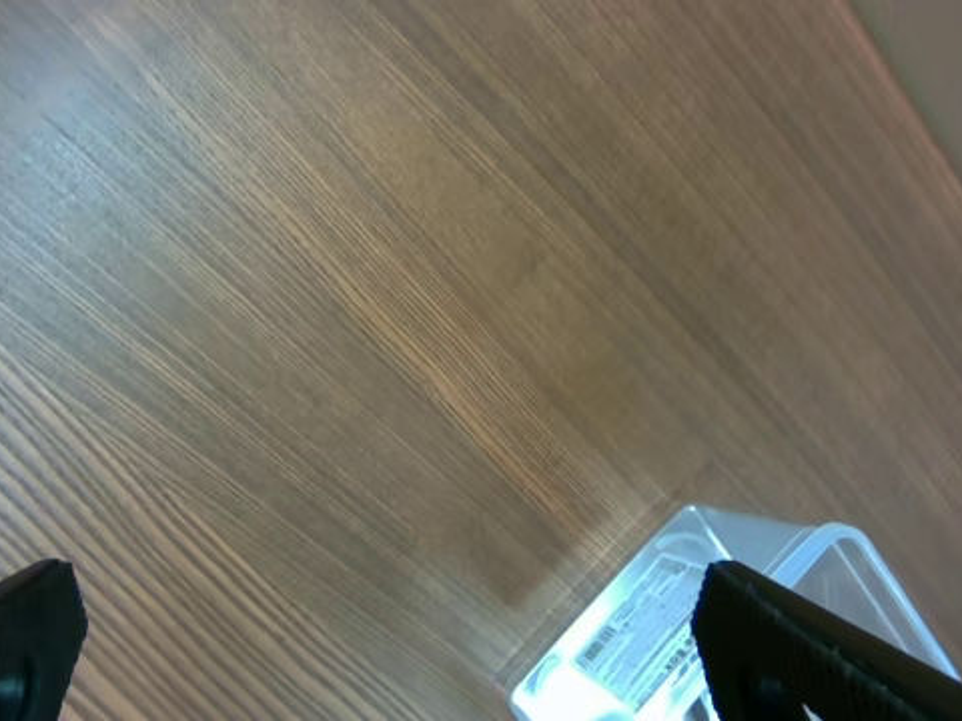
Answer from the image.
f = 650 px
(1) How far should I advance the hand so its fingertips are level with the container @ <618, 671>? Tell me briefly.
Solution: 14.1 cm.
(2) Work out whether, in its camera frame, the gripper shifts up or down to point straight at the container @ <618, 671>. Tell me briefly.
Solution: Camera frame says down.
(3) Which direction, left or right, aligns the end effector with the container @ <618, 671>? Tell me briefly.
Solution: Should be right.
